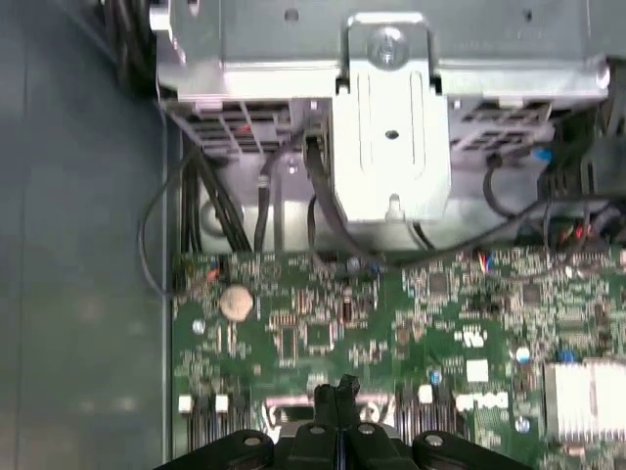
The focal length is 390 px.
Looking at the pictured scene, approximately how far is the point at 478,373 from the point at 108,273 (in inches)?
8.39

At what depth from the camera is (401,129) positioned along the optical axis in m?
0.161

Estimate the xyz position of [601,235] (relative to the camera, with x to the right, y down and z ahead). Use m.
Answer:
(0.180, -0.003, 0.238)

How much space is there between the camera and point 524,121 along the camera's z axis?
19.6cm

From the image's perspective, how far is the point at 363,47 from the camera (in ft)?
0.535

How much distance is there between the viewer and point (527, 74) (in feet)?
0.539

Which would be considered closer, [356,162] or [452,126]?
[356,162]

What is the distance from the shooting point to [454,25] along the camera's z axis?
0.533 ft

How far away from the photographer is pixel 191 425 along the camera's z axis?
8.98 inches

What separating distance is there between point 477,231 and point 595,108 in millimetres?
101

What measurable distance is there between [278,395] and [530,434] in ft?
0.512

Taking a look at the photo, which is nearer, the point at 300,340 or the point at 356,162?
the point at 356,162

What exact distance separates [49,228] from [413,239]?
0.198 meters

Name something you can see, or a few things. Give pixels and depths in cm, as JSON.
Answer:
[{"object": "metal bracket", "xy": [391, 147], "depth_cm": 16.0}, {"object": "coin battery", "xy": [236, 303], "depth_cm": 23.0}]

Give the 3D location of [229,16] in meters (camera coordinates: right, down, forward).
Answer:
(-0.035, -0.095, 0.162)

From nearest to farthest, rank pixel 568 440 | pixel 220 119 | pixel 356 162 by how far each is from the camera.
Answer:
pixel 356 162 → pixel 220 119 → pixel 568 440

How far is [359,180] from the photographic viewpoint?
159mm

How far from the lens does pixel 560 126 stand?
0.193 meters
